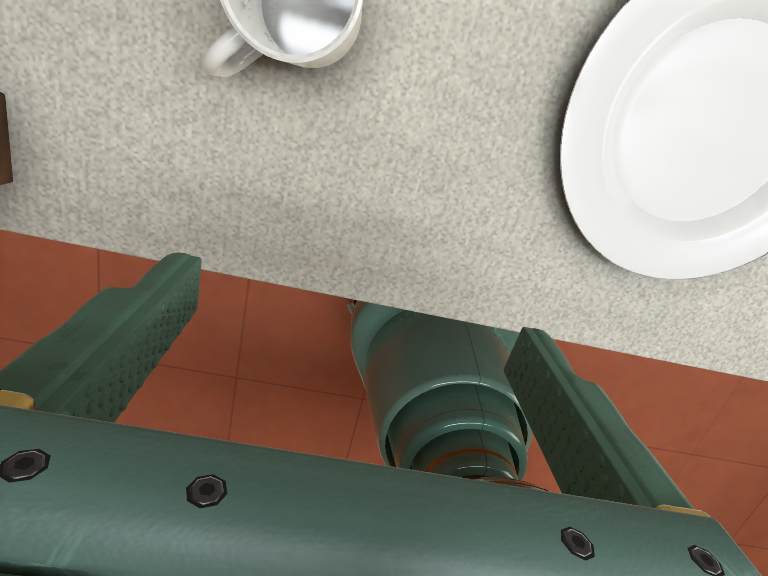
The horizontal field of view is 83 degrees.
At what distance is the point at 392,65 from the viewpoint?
1.115 ft

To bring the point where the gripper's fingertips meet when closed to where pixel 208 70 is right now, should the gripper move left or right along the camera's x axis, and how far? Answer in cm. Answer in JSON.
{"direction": "left", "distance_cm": 10.2}

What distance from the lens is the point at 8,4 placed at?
1.031 ft

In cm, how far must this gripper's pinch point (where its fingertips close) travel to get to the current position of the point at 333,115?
25.2

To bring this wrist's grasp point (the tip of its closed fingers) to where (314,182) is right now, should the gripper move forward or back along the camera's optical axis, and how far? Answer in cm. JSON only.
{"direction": "forward", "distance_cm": 22.1}

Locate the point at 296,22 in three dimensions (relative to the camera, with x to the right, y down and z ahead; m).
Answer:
(-0.064, -0.195, 0.321)

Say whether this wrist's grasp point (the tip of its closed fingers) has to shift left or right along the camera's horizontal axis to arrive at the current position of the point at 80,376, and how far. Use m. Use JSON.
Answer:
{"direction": "left", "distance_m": 0.050}

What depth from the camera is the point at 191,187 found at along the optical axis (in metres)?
0.371

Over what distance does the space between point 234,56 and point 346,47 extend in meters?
0.079

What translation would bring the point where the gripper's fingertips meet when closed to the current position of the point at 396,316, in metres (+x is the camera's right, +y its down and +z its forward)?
(0.037, 0.058, 0.902)

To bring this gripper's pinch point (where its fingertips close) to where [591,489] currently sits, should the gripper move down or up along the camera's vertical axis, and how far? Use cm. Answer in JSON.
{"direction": "down", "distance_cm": 3.8}

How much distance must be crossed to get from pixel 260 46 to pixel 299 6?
0.318ft

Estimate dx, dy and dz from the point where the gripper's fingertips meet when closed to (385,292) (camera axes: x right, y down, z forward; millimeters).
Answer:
(8, -6, 265)

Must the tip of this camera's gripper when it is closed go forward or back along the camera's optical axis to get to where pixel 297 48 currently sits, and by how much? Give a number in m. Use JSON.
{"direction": "forward", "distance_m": 0.175}

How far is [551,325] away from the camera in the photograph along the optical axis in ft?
1.442

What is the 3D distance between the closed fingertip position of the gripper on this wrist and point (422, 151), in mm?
251

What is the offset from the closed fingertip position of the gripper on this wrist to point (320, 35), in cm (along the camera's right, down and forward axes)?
(-4.0, -19.8, 17.2)

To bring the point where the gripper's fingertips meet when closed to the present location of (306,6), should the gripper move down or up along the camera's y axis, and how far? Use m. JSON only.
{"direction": "up", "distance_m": 0.214}

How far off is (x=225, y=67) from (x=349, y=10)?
0.337 feet

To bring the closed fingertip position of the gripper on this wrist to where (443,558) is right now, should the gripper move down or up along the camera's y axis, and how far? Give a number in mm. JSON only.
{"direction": "down", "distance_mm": 23}
